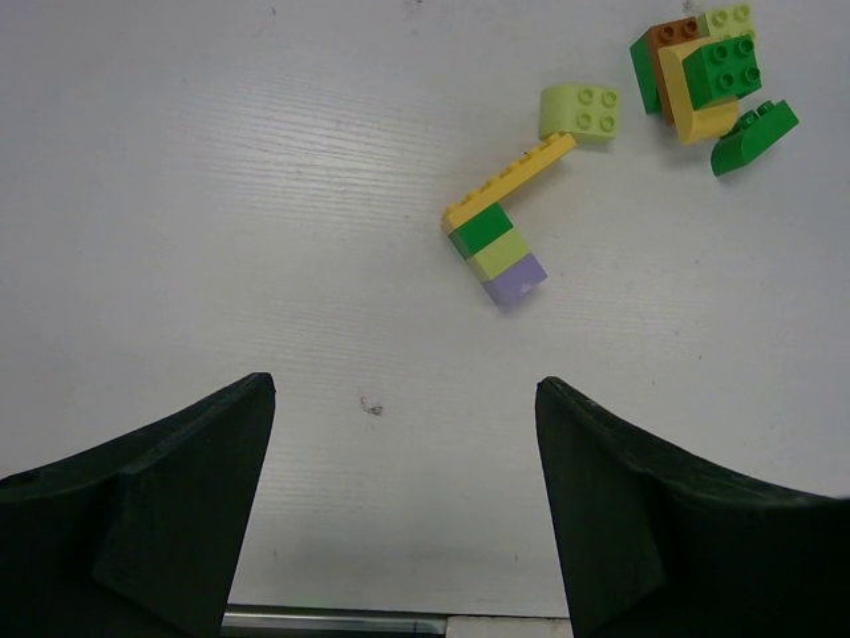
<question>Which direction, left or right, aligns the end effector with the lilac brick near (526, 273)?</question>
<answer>right</answer>
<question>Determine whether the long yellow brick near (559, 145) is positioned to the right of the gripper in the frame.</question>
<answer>yep</answer>
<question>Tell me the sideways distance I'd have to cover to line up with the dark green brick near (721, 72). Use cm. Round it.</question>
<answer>right: 18 centimetres</answer>
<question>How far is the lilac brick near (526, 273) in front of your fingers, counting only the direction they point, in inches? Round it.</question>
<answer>6 inches</answer>
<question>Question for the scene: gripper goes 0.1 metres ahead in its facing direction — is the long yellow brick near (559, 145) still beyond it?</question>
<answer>yep</answer>
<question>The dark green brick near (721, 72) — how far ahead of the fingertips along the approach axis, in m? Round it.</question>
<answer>0.22 metres</answer>
